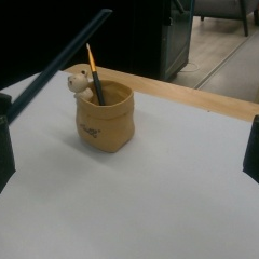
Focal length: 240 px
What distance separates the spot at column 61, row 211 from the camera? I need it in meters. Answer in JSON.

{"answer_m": 0.251}

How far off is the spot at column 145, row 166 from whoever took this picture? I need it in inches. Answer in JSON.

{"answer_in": 11.9}

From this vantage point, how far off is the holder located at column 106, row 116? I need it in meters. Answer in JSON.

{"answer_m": 0.285}

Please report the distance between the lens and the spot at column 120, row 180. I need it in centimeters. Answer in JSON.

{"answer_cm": 28.5}

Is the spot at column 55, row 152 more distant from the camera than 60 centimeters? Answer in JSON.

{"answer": false}

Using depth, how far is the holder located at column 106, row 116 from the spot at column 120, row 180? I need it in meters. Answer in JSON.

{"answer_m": 0.081}

